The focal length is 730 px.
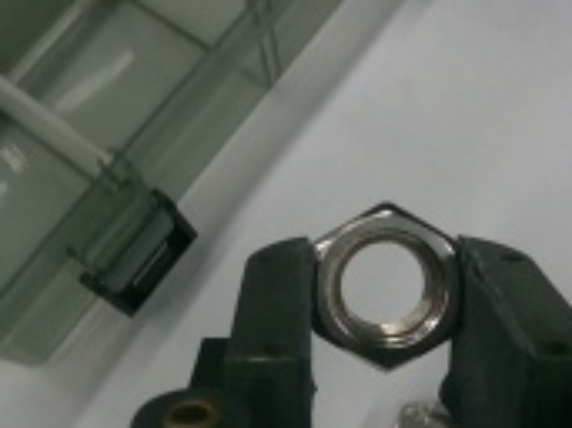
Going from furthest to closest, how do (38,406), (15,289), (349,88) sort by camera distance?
1. (349,88)
2. (38,406)
3. (15,289)

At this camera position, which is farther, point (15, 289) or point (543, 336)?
point (15, 289)

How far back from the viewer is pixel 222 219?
0.191 m

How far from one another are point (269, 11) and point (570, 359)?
0.414 ft

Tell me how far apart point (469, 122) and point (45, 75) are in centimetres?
11.8

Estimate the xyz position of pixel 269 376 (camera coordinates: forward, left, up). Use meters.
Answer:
(0.068, 0.001, -0.015)

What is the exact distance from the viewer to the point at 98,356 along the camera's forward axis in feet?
0.598

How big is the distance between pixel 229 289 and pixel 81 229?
4.7 cm

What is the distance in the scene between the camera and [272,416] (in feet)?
0.222

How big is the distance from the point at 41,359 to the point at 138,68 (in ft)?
0.273

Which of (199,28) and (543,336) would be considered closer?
(543,336)

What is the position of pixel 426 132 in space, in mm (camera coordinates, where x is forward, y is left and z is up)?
(194, -38, 22)

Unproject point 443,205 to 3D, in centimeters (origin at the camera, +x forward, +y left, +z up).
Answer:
(18.7, -4.1, 0.2)

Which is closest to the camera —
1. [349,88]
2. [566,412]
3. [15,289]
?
[566,412]

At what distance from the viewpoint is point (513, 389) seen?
0.066 m

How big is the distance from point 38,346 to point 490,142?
0.124 m

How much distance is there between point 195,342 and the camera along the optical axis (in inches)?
7.13

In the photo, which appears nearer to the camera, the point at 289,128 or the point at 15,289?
the point at 15,289

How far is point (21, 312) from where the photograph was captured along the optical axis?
150mm

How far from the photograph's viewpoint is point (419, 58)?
0.201 meters

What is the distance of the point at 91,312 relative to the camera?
18.6 centimetres

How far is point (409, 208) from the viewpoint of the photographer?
18.7 centimetres
